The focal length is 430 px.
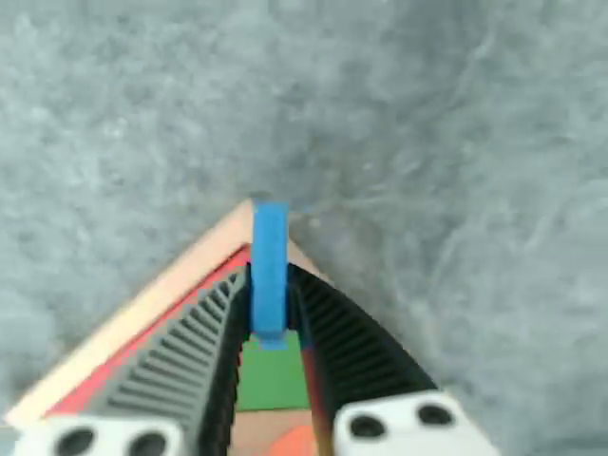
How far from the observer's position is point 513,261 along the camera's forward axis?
182 millimetres

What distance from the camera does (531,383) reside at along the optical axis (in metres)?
0.207

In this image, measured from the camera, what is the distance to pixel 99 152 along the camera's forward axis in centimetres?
14.2

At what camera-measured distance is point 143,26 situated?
132 millimetres

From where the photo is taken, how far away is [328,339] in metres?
0.097

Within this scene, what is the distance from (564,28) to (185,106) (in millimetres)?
136

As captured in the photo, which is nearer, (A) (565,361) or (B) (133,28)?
(B) (133,28)

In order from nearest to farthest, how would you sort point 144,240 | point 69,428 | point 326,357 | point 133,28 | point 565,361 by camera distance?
point 69,428 → point 326,357 → point 133,28 → point 144,240 → point 565,361

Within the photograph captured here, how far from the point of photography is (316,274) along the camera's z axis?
0.168m

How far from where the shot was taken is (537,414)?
0.214 metres

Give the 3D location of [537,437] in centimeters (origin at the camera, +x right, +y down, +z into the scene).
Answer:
(12.0, 10.7, 21.9)

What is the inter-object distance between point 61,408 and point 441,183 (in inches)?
6.51

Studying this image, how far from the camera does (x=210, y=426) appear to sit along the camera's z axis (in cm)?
7.7

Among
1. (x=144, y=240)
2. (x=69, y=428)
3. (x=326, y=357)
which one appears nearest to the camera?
(x=69, y=428)

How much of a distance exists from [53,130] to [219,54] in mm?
58

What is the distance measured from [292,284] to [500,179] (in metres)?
0.100

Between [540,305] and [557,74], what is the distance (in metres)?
0.098

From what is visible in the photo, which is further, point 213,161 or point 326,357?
point 213,161

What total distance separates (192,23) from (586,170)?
6.26 inches

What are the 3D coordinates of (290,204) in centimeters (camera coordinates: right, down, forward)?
(-0.4, -0.9, 15.8)

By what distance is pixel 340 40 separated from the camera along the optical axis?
0.143 metres

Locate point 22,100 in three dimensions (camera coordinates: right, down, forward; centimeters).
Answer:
(-8.7, -4.0, 13.3)
